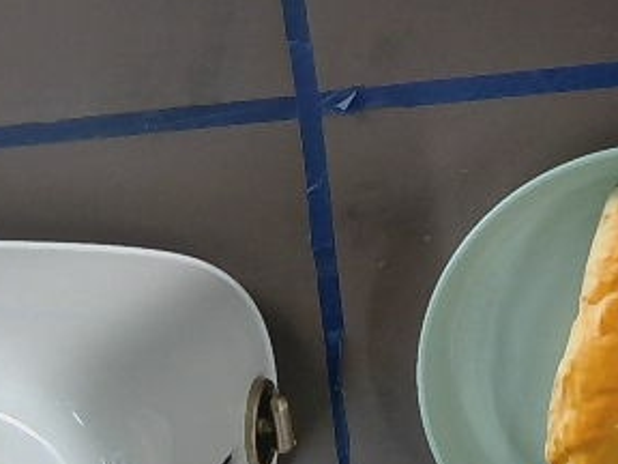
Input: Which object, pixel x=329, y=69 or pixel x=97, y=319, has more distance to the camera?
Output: Pixel x=329, y=69
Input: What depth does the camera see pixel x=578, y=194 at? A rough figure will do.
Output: ~40 centimetres
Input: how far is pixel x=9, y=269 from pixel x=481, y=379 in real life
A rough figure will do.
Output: ~21 centimetres
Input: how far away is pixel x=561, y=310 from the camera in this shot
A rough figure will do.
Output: ~42 centimetres
